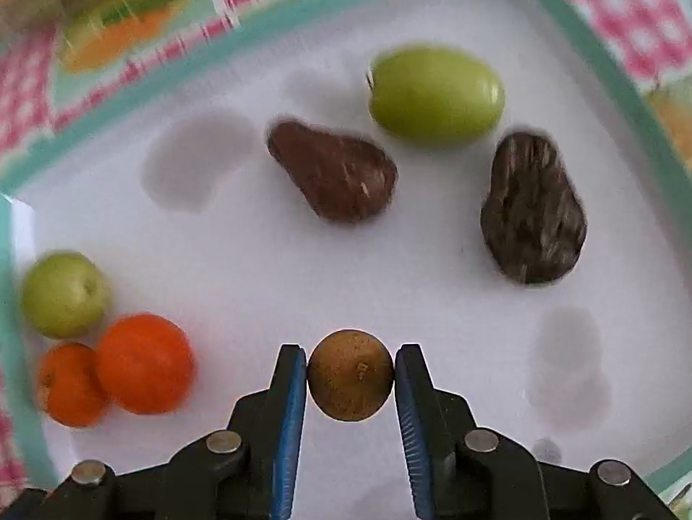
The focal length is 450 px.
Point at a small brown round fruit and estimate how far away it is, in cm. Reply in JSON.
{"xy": [348, 368], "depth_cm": 11.7}
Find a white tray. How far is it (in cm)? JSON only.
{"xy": [618, 359], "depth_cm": 14.4}
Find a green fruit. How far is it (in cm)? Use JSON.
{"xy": [433, 94], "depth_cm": 14.6}
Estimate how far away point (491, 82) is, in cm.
14.5
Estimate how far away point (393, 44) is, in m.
0.192
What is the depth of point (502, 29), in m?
0.185
